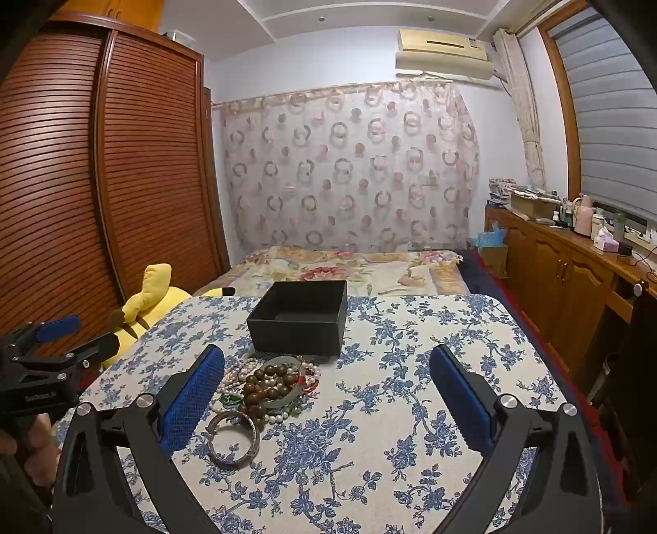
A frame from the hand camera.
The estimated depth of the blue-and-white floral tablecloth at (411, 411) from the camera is 234 mm.
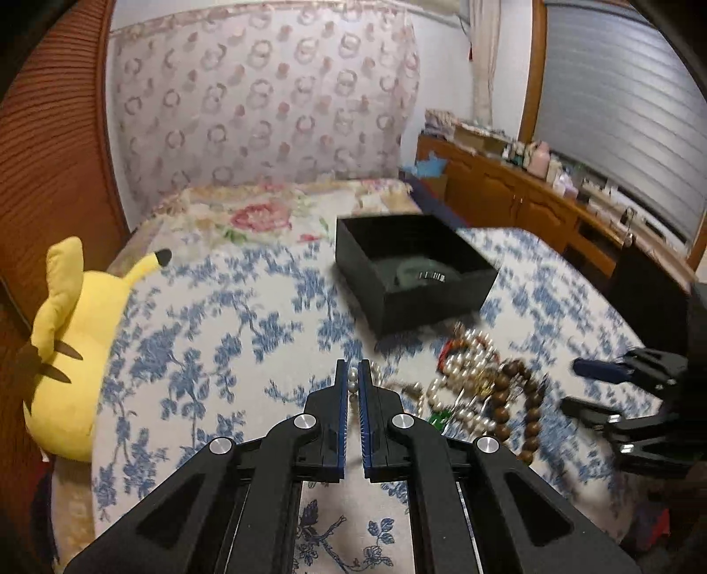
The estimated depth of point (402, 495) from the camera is 141 mm.
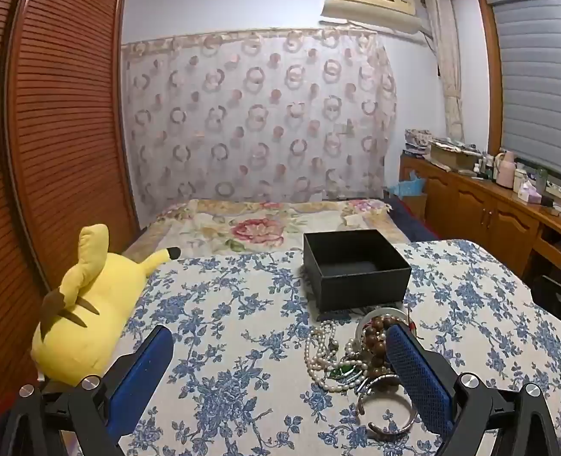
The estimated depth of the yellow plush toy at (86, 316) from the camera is 434 mm.
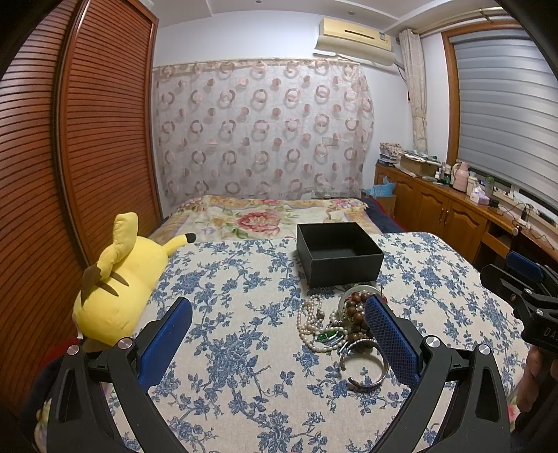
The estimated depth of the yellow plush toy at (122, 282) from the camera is 465 mm.
